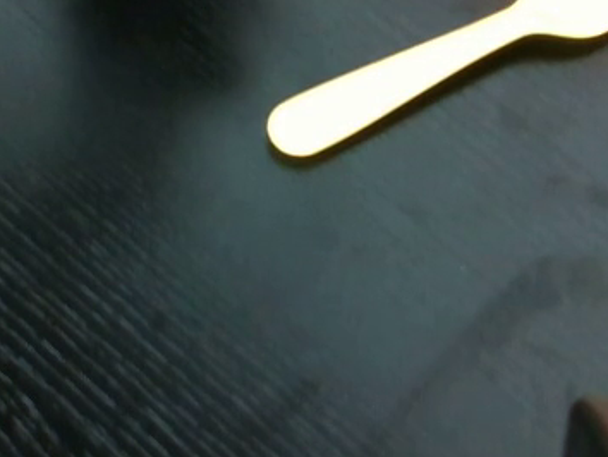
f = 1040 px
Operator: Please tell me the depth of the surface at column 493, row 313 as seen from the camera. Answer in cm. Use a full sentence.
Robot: Seen from the camera, the surface at column 493, row 313 lies at a depth of 35.5 cm.
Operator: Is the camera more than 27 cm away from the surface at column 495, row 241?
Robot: yes
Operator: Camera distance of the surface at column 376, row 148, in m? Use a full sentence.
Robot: The surface at column 376, row 148 sits 0.376 m from the camera.
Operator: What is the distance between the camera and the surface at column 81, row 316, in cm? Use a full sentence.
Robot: Relative to the camera, the surface at column 81, row 316 sits at a depth of 33.3 cm.
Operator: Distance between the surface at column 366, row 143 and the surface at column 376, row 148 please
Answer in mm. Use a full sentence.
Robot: The surface at column 366, row 143 and the surface at column 376, row 148 sit about 4 mm from each other.
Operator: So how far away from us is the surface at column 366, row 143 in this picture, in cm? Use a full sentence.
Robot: The depth of the surface at column 366, row 143 is 37.7 cm.
